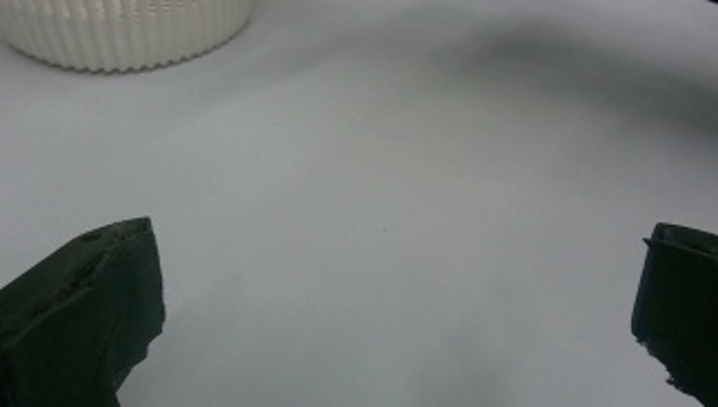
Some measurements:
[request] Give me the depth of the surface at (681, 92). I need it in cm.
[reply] 33.6
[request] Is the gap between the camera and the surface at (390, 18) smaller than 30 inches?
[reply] yes
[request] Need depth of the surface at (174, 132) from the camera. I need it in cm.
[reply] 22.9
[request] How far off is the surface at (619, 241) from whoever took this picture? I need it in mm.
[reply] 217
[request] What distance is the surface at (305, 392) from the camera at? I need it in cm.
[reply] 14.7
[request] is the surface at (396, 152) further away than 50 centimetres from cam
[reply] no
